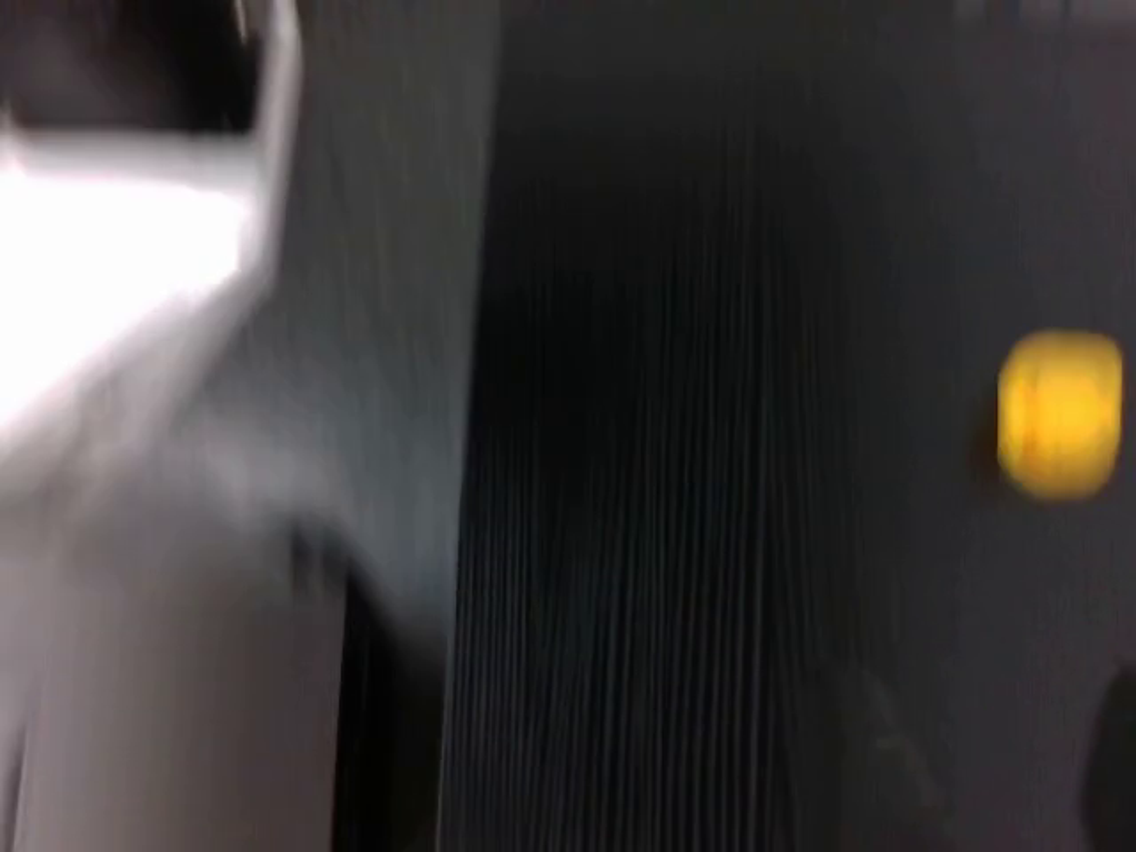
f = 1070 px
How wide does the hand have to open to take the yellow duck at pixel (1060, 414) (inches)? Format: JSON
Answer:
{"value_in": 2.0}
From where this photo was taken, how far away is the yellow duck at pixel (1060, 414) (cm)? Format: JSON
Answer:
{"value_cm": 46.5}
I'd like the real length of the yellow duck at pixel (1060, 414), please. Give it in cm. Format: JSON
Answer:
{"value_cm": 7.7}
